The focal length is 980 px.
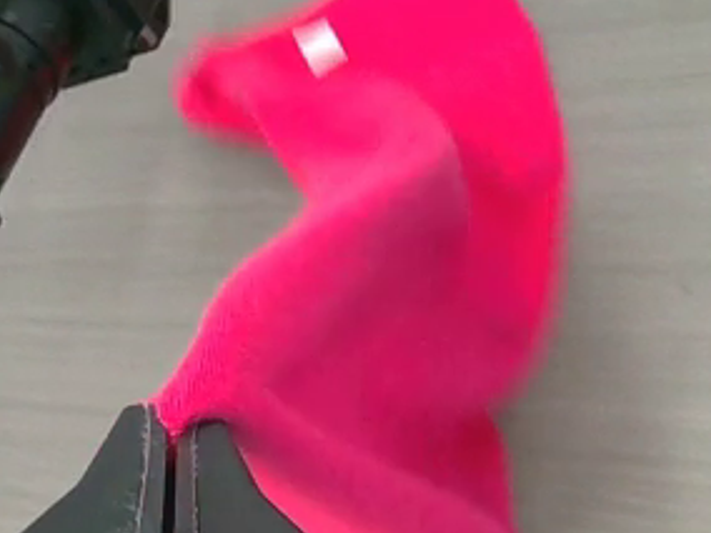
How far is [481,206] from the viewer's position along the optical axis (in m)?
0.603

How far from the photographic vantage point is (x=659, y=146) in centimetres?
59.4

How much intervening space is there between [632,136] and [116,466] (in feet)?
1.747

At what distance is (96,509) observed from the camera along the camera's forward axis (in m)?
0.097

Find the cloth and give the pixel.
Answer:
(414, 294)

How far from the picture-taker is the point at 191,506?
0.101m

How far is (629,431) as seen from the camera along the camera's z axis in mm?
544

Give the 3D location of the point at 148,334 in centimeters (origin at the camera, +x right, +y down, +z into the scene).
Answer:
(-14.6, 4.8, 67.8)

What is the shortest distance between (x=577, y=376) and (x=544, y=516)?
79 millimetres

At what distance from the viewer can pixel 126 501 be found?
0.100 m

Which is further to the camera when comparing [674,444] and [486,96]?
[486,96]

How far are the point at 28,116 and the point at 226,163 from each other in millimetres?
292

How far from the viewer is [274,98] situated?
2.187ft

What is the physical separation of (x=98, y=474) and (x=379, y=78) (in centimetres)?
56.7

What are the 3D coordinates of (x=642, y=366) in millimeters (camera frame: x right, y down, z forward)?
(151, 54, 554)

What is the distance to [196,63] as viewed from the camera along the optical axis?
0.743 meters

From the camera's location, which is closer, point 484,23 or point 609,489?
point 609,489

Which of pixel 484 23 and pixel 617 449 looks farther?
pixel 484 23
